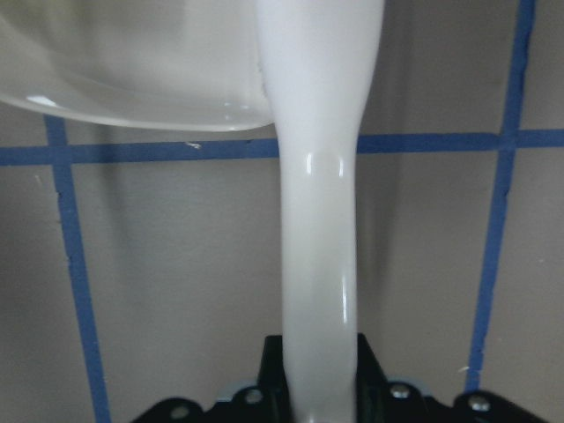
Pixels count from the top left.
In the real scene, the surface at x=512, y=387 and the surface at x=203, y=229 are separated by 22.6 cm, point to point.
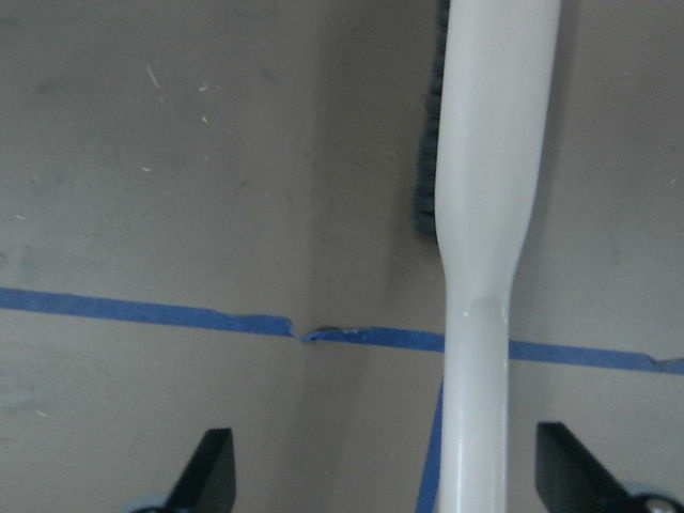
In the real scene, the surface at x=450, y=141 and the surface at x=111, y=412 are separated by 19.9 cm, point to point.
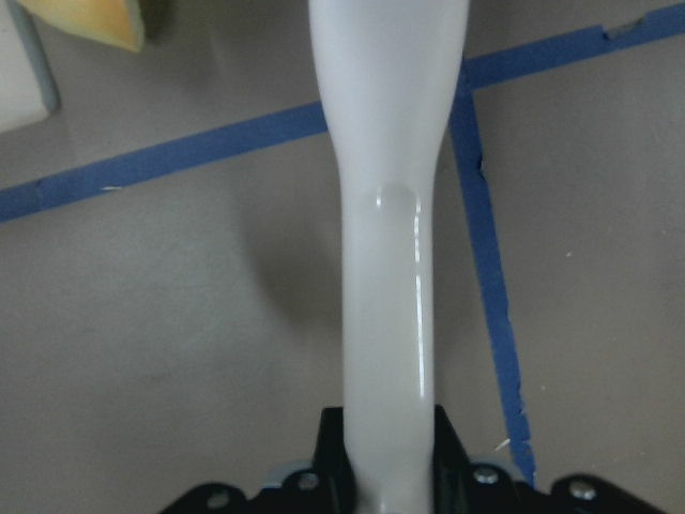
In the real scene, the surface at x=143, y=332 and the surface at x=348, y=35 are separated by 12.2 cm, point to point.
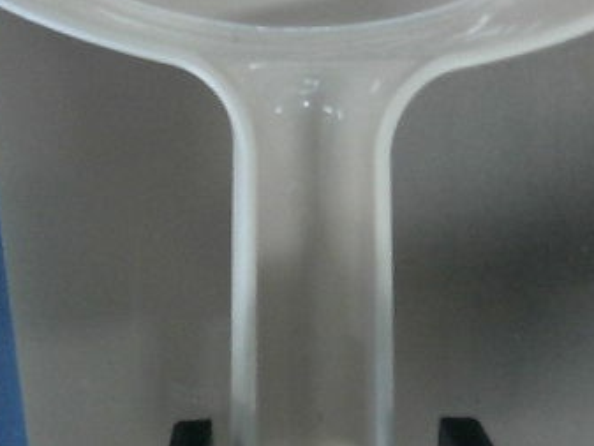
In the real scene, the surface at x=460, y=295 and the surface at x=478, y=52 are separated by 7.3 cm, point to point.
